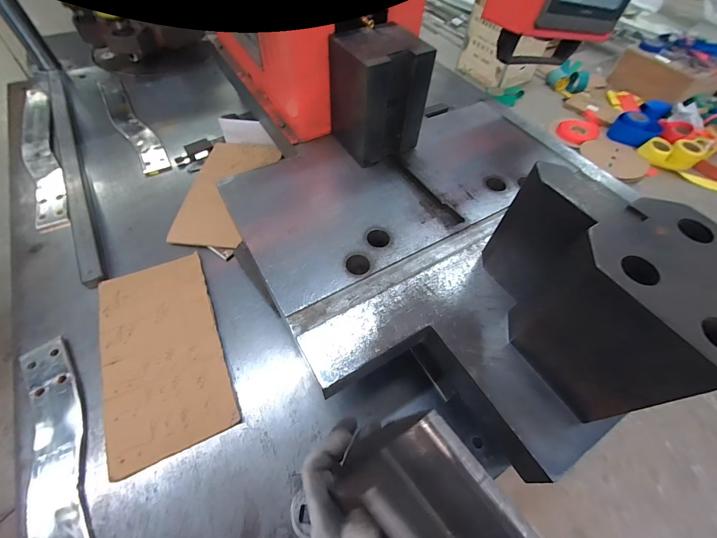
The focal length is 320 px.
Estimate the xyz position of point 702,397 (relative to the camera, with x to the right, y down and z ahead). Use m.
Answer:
(1.561, 0.582, 1.449)

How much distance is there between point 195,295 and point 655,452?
72.28 inches

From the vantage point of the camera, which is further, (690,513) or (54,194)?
(690,513)

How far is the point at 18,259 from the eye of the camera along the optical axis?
61.2 centimetres

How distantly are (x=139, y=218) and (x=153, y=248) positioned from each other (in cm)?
9.2

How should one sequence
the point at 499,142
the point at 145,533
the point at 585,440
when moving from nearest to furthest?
the point at 585,440 → the point at 145,533 → the point at 499,142

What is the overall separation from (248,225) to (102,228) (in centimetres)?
39.6

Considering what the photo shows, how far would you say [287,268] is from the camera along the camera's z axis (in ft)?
1.415

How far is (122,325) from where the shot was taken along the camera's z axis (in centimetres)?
52.4

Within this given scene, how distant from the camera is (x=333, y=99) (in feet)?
1.806

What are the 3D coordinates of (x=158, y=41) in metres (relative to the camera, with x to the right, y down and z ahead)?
(-0.630, -0.716, 1.004)

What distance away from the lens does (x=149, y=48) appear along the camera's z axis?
1001mm

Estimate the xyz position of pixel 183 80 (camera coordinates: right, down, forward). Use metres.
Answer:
(-0.563, -0.606, 1.026)

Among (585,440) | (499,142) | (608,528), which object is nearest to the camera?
(585,440)

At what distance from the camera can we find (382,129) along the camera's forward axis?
52.5 centimetres

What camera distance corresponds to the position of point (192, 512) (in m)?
0.399

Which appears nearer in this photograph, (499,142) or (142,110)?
(499,142)

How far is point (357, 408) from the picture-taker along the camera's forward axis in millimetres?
472

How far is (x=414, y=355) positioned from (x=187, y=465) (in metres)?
0.353

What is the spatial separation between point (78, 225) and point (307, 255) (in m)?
0.522

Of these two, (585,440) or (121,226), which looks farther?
(121,226)

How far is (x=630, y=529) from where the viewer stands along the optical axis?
3.846 feet

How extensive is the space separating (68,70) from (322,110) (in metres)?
1.081
